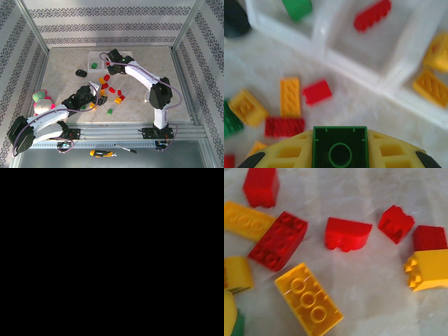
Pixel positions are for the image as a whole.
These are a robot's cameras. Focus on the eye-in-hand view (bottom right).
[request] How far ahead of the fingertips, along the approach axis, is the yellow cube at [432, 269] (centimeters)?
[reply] It's 10.6 cm.
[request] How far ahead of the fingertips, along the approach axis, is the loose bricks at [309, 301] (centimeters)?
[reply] It's 8.2 cm.
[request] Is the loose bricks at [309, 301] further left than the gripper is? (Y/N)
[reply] Y
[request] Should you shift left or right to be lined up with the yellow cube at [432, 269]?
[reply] right
